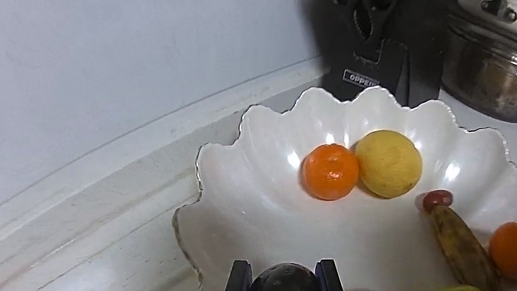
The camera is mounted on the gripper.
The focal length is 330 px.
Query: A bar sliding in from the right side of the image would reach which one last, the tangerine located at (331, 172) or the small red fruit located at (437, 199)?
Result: the tangerine
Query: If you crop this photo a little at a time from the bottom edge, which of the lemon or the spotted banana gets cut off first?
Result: the spotted banana
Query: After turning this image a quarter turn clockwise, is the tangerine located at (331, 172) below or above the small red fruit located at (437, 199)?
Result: above
